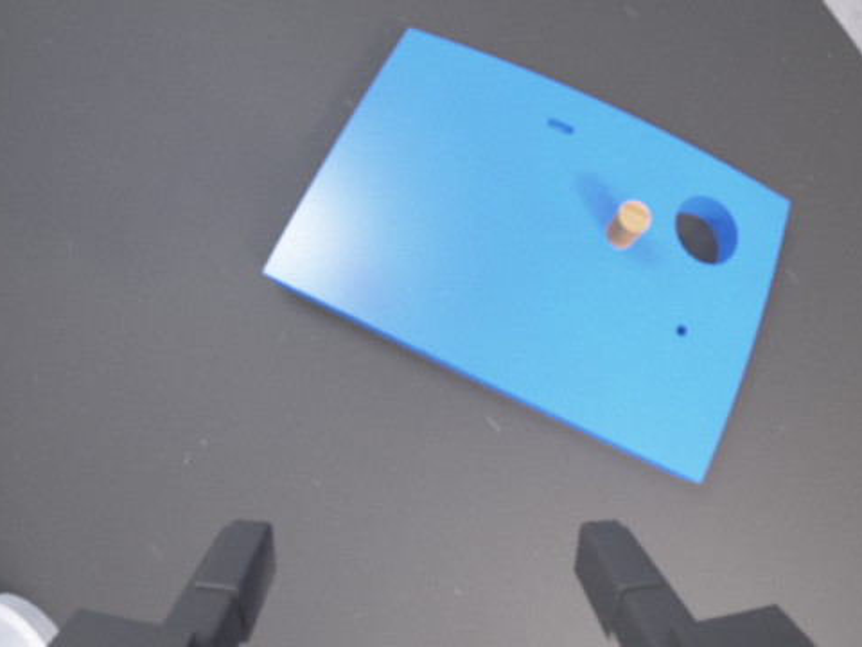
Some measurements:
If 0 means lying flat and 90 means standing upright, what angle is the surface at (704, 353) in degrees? 0
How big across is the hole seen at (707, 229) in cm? 3.3
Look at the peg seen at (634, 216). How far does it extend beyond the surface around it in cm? 2.2
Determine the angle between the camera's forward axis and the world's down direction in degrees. 10
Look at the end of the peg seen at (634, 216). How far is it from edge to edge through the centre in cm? 1.3
